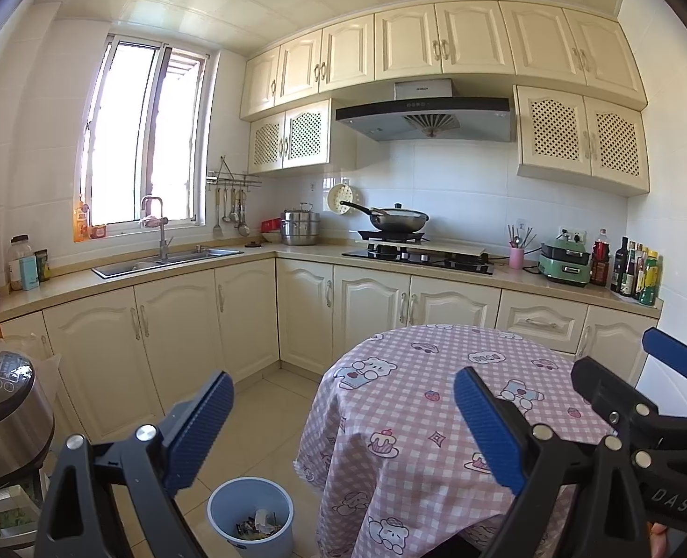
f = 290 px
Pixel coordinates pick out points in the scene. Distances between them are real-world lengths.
As the crow flies, the spot at pixel (271, 447) to the spot at pixel (268, 91) is 2.2 m.
The distance from the camera to the spot at pixel (252, 102) is 1.8 m.
The spot at pixel (252, 102) and the spot at pixel (178, 290) are 1.5 m apart.
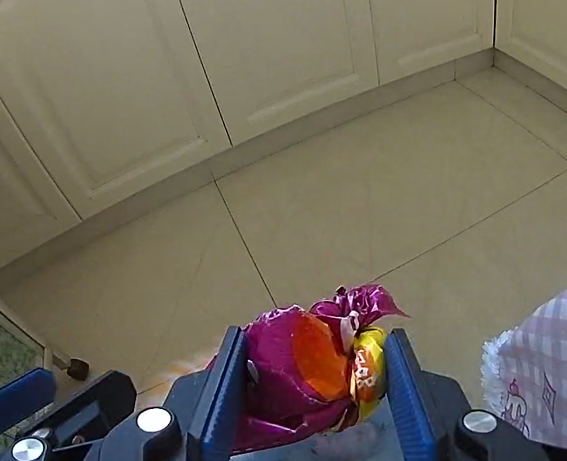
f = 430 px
As the crow flies, the spot at pixel (530, 244) to the spot at pixel (157, 383) is 0.8 m.
The distance from the camera to the spot at pixel (43, 9) is 0.7 m.
The spot at pixel (62, 377) and the spot at pixel (258, 273) are 0.5 m apart.
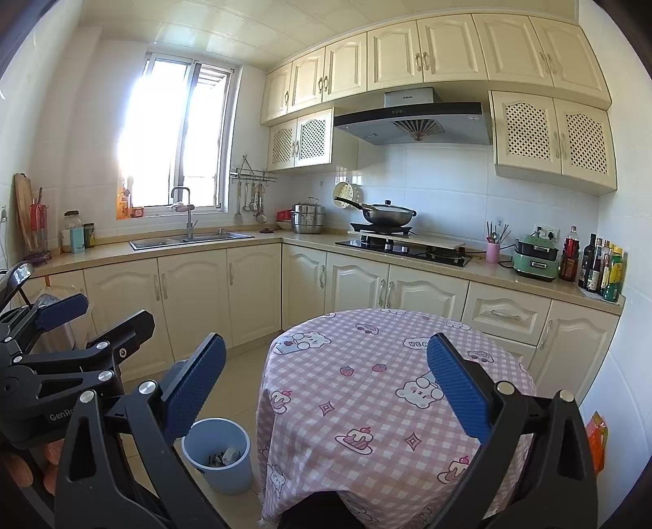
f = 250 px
As the crow flies, the spot at pixel (307, 434) to the spot at pixel (420, 248) is 1.3 m.
The distance from the camera to the spot at pixel (420, 248) is 1.4 m.
The spot at pixel (225, 220) and the spot at pixel (476, 449) are 2.1 m apart.
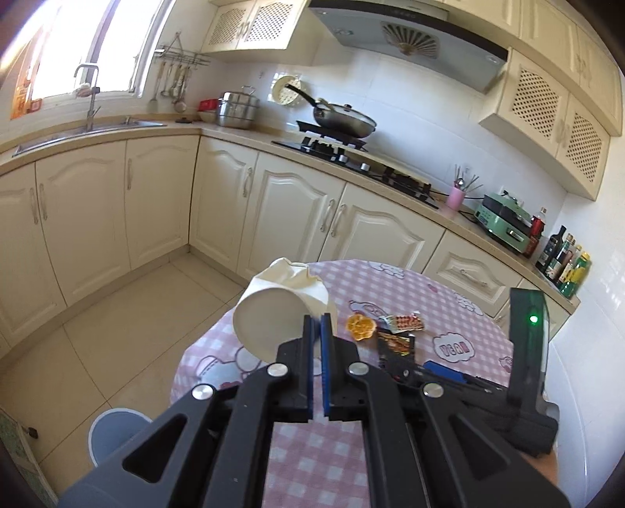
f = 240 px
As the crow flies, the spot at pixel (301, 273) to the spot at pixel (356, 410) is 0.1 m.
The distance from the camera to the spot at pixel (359, 323) is 0.3 m.
The spot at pixel (263, 211) and the spot at pixel (359, 323) are 0.9 m apart.
